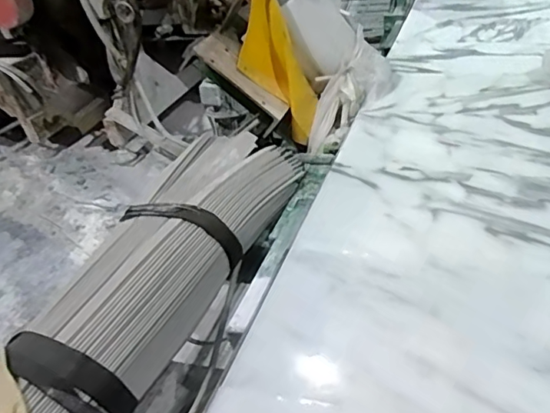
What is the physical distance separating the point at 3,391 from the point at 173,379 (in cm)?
41.5

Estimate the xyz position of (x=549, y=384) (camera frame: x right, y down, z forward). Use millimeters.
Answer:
(361, 235, 620)

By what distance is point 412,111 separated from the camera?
135.1cm

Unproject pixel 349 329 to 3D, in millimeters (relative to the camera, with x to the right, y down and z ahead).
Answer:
(116, 189, 765)

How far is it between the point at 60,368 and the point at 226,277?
375mm

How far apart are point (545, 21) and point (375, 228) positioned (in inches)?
54.13

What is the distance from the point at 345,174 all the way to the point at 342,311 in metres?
0.407

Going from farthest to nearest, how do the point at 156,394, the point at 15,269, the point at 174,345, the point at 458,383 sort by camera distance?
the point at 15,269
the point at 156,394
the point at 174,345
the point at 458,383

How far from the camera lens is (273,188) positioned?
1.230 meters

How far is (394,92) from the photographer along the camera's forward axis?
4.836 feet

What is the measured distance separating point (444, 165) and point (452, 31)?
3.200ft

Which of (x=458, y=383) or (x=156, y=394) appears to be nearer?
(x=458, y=383)

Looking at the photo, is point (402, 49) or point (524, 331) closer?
point (524, 331)

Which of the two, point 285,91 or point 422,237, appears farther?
point 285,91

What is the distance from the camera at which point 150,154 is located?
269.6cm

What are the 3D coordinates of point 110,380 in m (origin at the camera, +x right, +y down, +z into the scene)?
(-0.279, 0.302, 0.926)

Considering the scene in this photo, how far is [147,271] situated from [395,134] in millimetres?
670

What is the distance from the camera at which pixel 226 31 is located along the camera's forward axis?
4.900ft

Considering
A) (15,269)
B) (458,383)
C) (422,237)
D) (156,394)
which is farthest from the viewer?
(15,269)

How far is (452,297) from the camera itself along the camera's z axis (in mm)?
785

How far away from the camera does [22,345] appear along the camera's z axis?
3.123 ft

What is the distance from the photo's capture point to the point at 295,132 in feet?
4.950

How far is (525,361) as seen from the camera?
25.86 inches
